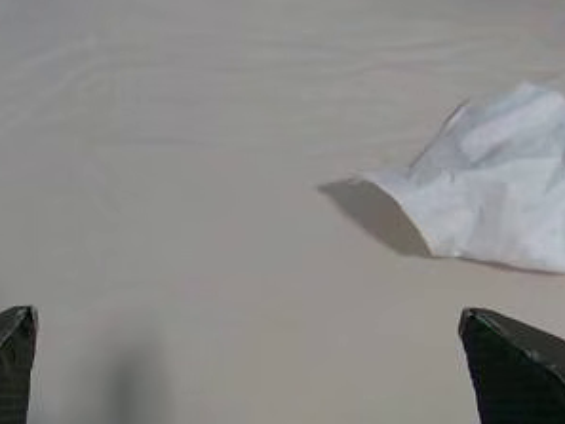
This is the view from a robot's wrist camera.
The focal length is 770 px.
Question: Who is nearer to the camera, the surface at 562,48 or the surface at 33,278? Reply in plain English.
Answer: Between the surface at 33,278 and the surface at 562,48, the nearer to the camera turns out to be the surface at 33,278.

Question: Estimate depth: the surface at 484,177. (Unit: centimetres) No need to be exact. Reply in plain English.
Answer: In camera coordinates, the surface at 484,177 has a depth of 31 centimeters.

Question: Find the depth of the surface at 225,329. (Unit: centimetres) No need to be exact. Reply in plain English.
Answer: From the lens, the surface at 225,329 is about 29 centimeters away.

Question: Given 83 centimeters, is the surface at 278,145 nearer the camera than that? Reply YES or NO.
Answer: YES

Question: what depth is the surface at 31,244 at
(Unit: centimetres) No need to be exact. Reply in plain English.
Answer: In camera coordinates, the surface at 31,244 has a depth of 31 centimeters.

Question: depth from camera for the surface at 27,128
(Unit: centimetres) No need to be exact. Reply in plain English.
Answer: In this image, the depth of the surface at 27,128 is roughly 33 centimeters.

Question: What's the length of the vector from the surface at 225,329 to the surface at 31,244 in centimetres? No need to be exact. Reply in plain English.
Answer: The segment joining the surface at 225,329 and the surface at 31,244 has a length of 9 centimeters.

